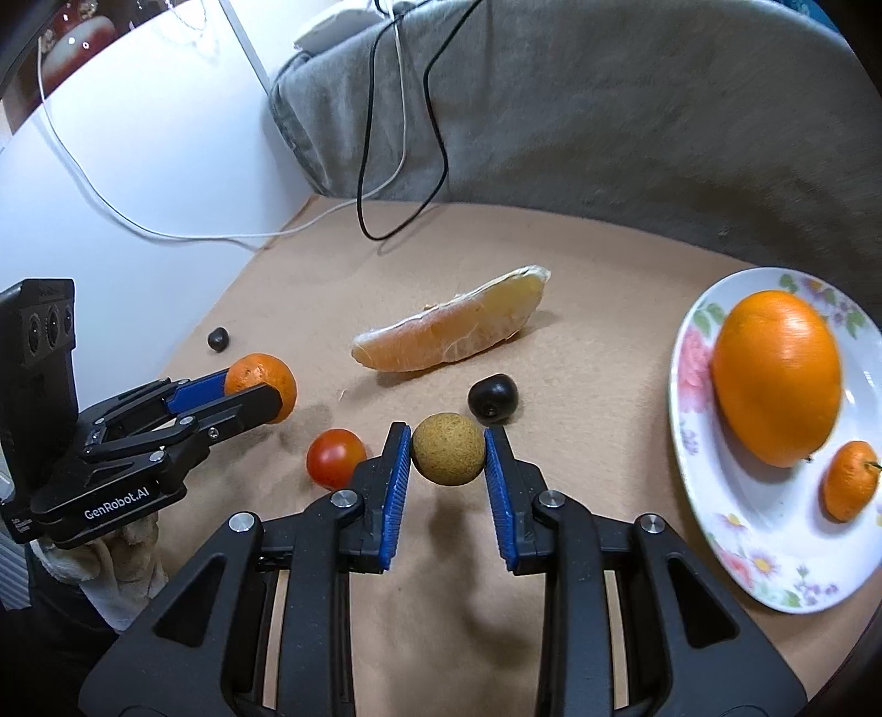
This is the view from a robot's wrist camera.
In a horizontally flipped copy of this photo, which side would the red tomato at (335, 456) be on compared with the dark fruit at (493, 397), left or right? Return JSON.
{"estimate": "right"}
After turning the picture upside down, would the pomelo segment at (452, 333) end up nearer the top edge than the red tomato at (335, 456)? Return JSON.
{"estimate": "no"}
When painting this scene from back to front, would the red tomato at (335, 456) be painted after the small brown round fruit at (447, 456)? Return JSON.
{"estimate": "no"}
